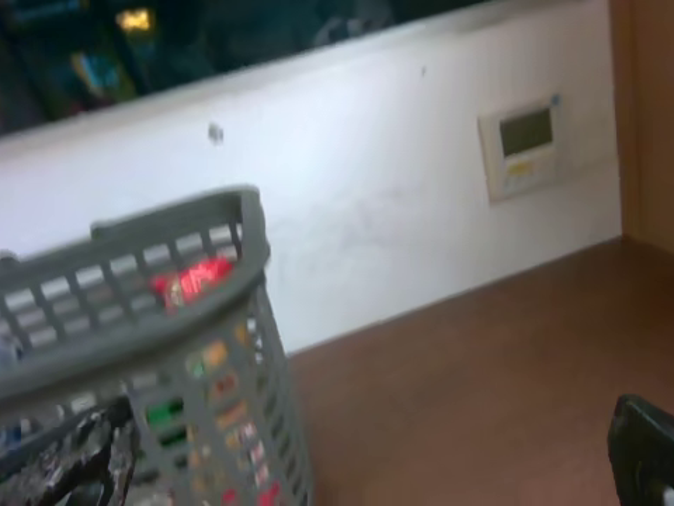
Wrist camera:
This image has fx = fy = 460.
Please report the distance between the lens and the small control panel located at (x=525, y=138).
Answer:
Approximately 24.9 inches.
How far does the camera sit from the spot at (x=611, y=253)?
Answer:
Approximately 27.0 inches.
If you stretched a string from the container located at (x=98, y=281) straight to the small control panel located at (x=525, y=138), how long would it be?
Answer:
Approximately 22.7 inches.
